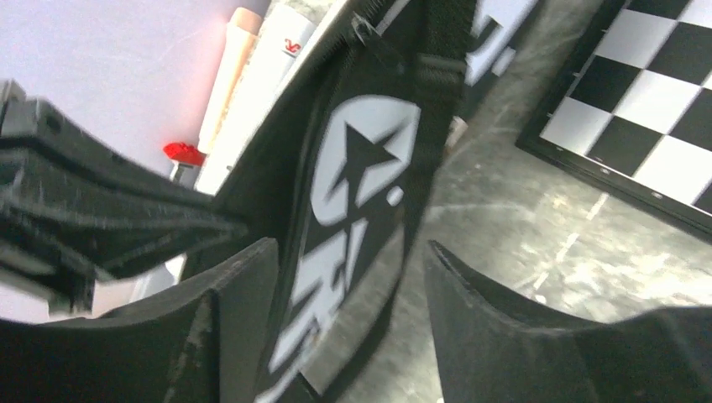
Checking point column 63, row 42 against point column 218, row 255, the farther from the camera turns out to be point column 63, row 42.
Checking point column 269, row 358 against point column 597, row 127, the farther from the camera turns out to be point column 597, row 127.
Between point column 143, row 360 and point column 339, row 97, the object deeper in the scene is point column 339, row 97.
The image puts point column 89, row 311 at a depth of 7.6 in.
